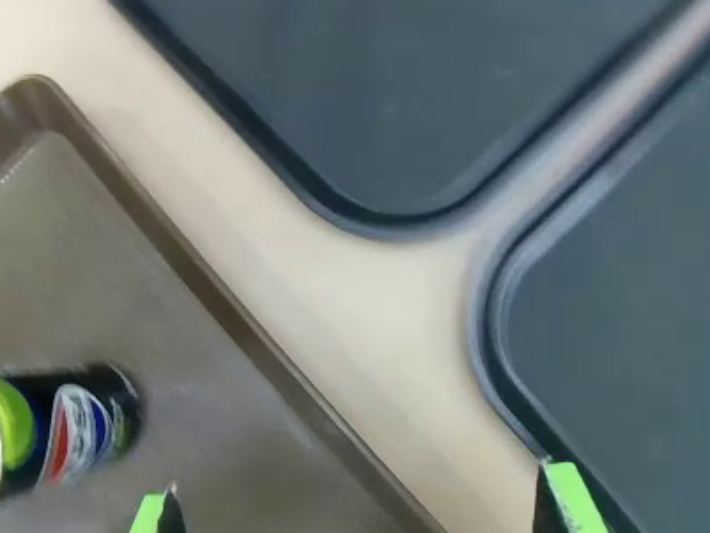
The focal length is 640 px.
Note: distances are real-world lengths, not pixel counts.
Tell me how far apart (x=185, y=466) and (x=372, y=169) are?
0.508 ft

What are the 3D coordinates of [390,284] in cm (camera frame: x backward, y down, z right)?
(-28.0, 0.8, 1.6)

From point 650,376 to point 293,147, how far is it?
0.634ft

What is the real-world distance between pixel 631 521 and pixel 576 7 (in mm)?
247

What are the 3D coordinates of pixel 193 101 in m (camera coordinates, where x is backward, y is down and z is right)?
(-0.281, -0.076, -0.072)

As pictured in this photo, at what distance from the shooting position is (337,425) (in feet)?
0.886

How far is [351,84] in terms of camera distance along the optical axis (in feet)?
0.921

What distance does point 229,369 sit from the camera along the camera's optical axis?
273mm

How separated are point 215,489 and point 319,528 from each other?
0.050 meters

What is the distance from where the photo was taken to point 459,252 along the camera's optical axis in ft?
0.924

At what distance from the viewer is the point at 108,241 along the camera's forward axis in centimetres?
27.5

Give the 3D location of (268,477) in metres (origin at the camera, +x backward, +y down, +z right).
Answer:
(-0.268, 0.092, -0.037)

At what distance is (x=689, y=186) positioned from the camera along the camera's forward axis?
0.282m

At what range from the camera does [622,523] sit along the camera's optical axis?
10.63 inches

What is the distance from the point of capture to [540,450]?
0.271 meters

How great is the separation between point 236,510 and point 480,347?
129 millimetres

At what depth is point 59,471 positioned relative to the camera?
20.5 centimetres

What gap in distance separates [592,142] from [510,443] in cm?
14.4
